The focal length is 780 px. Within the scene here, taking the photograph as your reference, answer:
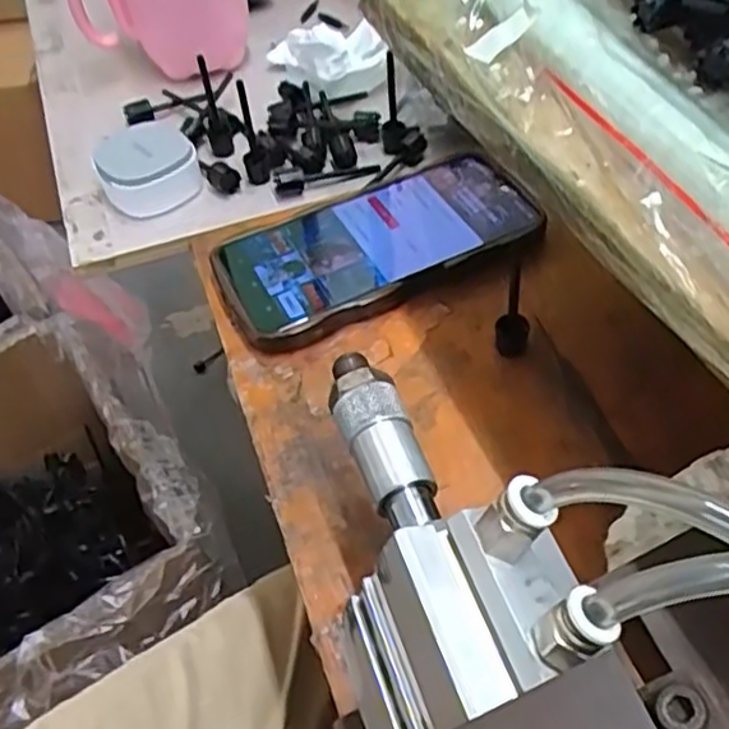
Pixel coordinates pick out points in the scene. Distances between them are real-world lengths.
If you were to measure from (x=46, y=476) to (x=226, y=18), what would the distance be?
525 mm

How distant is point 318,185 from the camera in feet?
1.487

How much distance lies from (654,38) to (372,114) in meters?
0.239

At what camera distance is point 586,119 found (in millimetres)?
239

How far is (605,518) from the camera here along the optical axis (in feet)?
0.622

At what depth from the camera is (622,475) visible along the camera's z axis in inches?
7.19

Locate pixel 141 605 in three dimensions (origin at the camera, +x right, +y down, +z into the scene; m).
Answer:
(-0.164, 0.177, 0.581)

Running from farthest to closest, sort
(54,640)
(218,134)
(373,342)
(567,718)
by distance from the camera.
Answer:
(54,640)
(218,134)
(373,342)
(567,718)

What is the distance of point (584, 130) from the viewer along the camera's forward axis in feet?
0.780

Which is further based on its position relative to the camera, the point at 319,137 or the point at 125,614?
the point at 125,614

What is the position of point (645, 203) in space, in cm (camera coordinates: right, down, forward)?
(7.8, -4.4, 21.2)

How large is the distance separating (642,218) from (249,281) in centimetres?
22.3

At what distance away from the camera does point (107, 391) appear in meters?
0.692

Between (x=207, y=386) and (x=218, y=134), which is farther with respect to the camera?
(x=207, y=386)

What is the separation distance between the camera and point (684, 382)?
35.7 centimetres

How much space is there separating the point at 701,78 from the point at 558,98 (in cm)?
4.4

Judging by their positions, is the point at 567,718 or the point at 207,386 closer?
the point at 567,718

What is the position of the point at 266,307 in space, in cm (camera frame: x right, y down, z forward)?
(-4.7, -2.8, 37.8)

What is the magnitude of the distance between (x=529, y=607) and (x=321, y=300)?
0.712ft

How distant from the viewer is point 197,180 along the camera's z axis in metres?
0.459

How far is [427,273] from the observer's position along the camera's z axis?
387 millimetres

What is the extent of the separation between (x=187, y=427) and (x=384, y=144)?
92.3 centimetres

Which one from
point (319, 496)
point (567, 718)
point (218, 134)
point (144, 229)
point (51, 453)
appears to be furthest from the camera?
point (51, 453)
